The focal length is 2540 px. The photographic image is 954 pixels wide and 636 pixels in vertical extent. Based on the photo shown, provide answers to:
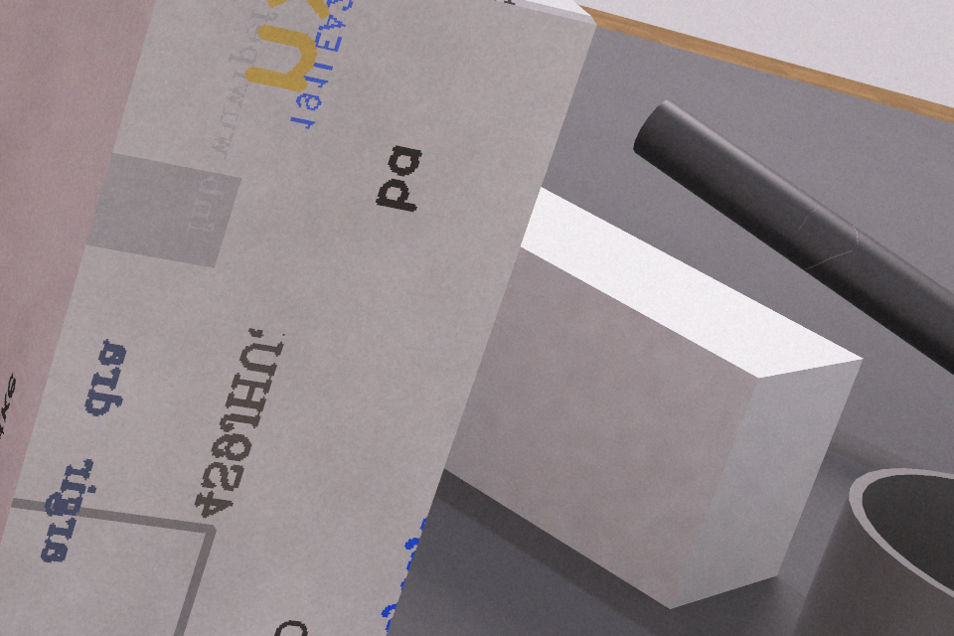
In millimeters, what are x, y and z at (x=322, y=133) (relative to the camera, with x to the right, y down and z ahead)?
(-20, -24, 328)

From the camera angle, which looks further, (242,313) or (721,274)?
(721,274)

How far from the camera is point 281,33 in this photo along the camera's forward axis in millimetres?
321

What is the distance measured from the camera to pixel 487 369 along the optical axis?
2.280 feet

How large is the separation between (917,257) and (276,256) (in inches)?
31.60

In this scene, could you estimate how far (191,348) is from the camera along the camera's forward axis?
0.34 metres

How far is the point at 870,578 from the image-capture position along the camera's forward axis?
0.53m

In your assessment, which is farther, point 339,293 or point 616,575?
point 616,575

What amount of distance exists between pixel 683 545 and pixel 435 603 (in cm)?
7.5

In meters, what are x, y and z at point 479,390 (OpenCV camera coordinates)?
(0.001, 0.020, 0.697)

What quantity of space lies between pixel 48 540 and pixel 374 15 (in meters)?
0.08

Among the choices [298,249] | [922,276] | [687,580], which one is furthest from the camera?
[922,276]

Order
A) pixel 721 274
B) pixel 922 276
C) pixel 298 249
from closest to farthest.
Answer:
pixel 298 249, pixel 922 276, pixel 721 274

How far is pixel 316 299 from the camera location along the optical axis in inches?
13.30

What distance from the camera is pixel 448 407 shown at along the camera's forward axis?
352 mm

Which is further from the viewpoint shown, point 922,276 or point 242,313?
point 922,276

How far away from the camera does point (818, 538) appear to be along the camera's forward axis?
0.75 meters

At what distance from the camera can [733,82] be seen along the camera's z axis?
133.1cm

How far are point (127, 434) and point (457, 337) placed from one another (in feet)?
0.15

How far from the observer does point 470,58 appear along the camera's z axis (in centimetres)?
33.1

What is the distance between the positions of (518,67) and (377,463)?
59 mm

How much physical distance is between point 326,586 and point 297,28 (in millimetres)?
83

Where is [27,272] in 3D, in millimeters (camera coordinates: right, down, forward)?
(-62, -6, 347)
